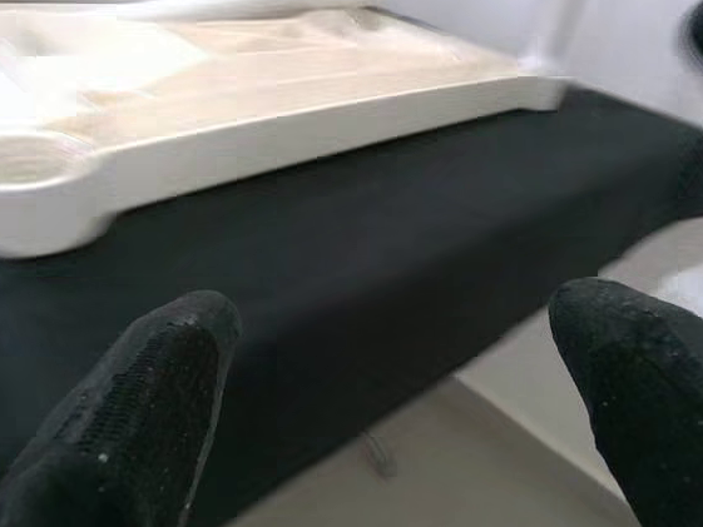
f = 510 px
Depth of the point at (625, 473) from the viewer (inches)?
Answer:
3.0 in
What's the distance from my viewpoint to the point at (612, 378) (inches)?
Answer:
3.1 in
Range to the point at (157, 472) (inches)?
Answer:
2.6 in
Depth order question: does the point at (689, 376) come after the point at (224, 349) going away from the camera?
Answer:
no
